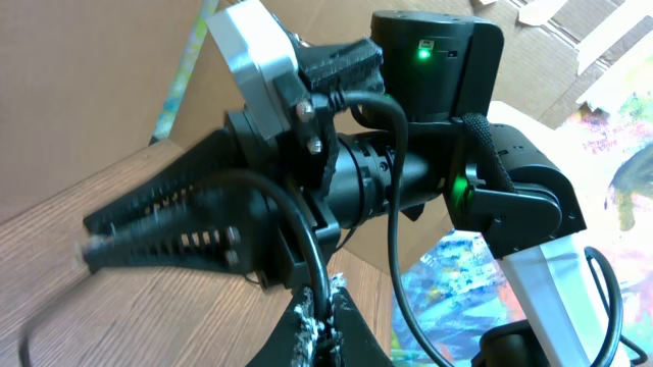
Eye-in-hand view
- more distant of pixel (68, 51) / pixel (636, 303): pixel (636, 303)
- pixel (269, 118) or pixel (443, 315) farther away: pixel (443, 315)
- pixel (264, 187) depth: 136 mm
